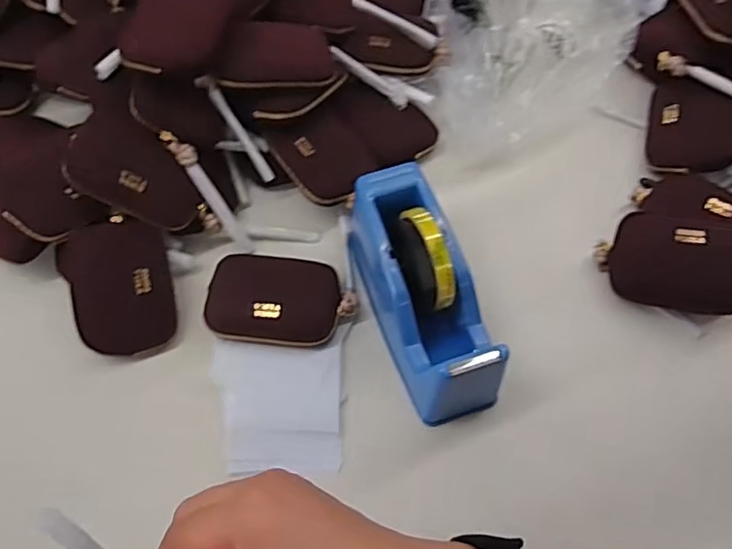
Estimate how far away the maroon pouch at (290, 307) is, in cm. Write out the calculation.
Endpoints: (207, 293), (358, 310)
Physical span ≈ 13.5 cm
Apparent span = √((358 - 207)² + (310 - 293)²) = 152 px
Focal length ≈ 590 px
Depth = focal length · physical span / apparent span = 590 · 13.5 / 152 = 52.4 cm
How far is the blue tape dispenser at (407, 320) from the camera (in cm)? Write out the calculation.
Endpoints: (367, 174), (478, 412)
Physical span ≈ 21.9 cm
Apparent span = √((478 - 367)² + (412 - 174)²) = 263 px
Depth = focal length · physical span / apparent span = 590 · 21.9 / 263 = 49.1 cm
